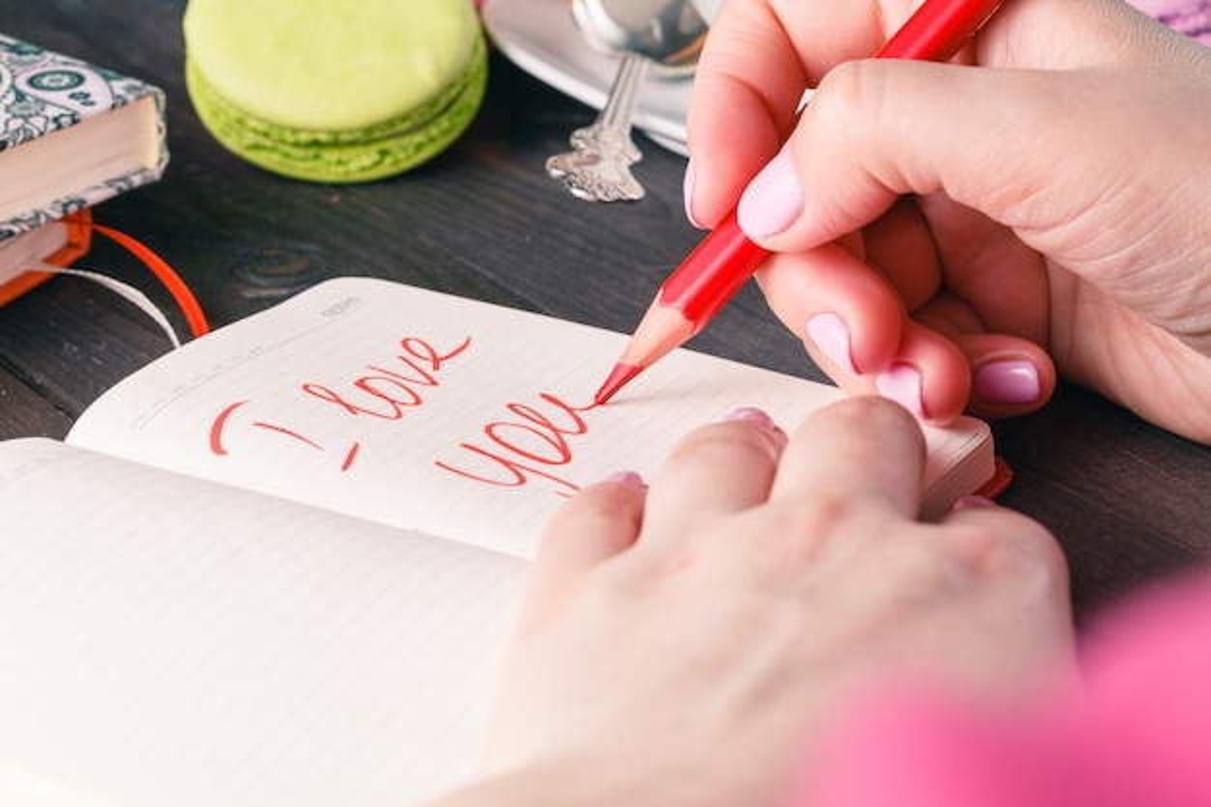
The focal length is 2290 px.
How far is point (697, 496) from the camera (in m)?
0.26
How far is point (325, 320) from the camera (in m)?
0.32
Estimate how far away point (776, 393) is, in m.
0.30
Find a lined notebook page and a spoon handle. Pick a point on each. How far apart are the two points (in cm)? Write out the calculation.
Lined notebook page: pixel (432, 411), depth ≈ 30.0 cm
Spoon handle: pixel (606, 144), depth ≈ 39.2 cm
Difference in the image plane ≈ 5.1 cm
Depth difference = 39.2 - 30.0 = 9.2 cm
Distance = sqrt(difference in the image plane^2 + depth difference^2) = sqrt(5.1^2 + 9.2^2) = 10.5 cm
